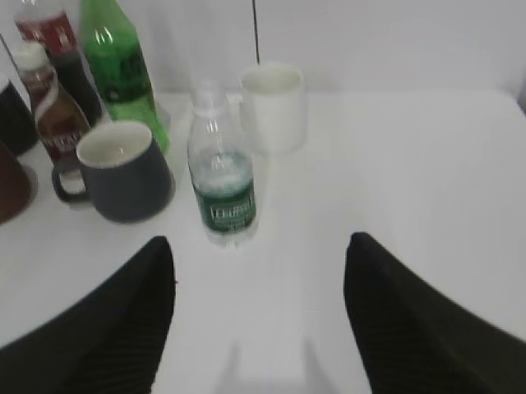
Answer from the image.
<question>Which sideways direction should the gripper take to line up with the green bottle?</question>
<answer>left</answer>
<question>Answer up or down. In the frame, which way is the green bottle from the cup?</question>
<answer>up</answer>
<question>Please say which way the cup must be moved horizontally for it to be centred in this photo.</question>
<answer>right</answer>
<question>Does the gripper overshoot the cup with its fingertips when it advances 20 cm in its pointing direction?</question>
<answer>no</answer>
